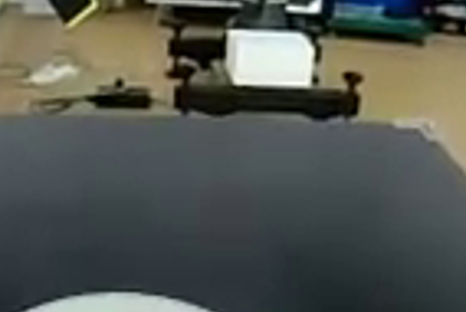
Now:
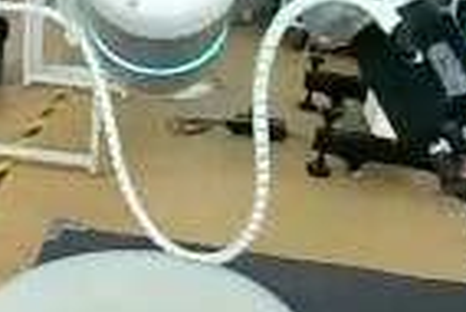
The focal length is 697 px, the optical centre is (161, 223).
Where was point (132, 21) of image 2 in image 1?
out of view
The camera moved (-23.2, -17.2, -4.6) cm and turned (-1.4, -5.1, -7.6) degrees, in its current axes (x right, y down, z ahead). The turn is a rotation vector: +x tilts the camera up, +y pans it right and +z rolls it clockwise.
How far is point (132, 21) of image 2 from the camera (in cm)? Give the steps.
Match in image 1: out of view, so can't triangulate
Depth ≈ 38.4 cm
